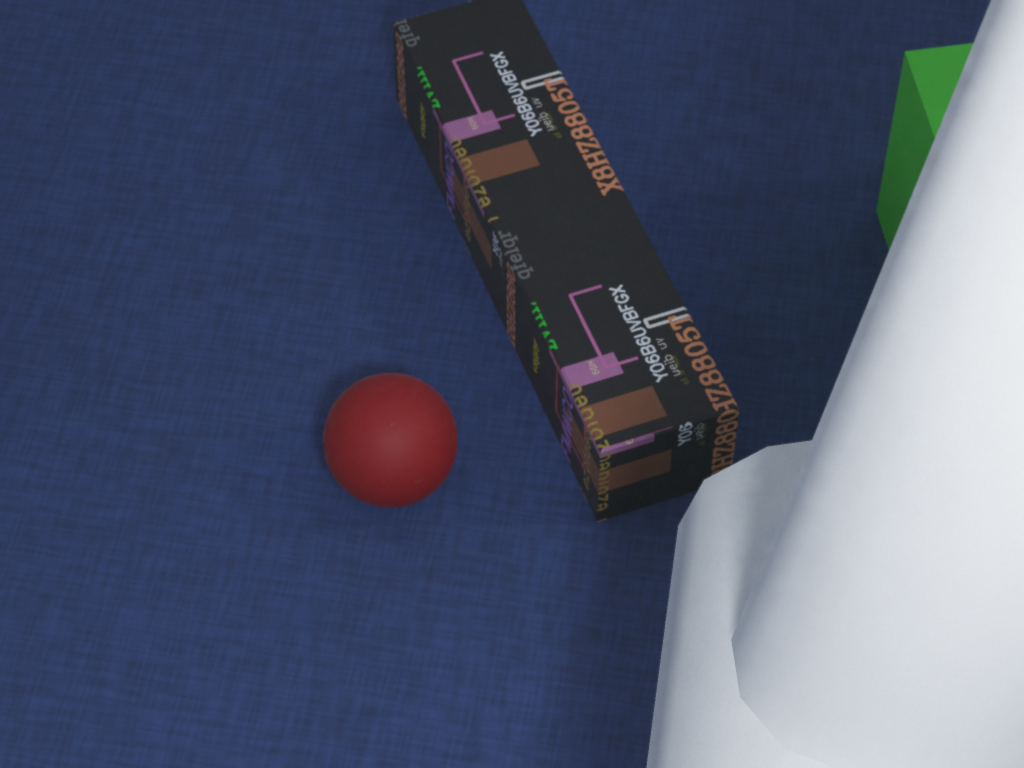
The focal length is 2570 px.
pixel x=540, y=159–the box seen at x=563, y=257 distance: 4 cm
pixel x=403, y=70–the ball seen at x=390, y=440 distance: 16 cm
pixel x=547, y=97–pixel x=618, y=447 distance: 14 cm
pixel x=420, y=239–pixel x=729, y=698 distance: 35 cm
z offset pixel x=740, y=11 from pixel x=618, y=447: 15 cm
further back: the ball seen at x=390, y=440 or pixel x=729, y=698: The ball seen at x=390, y=440
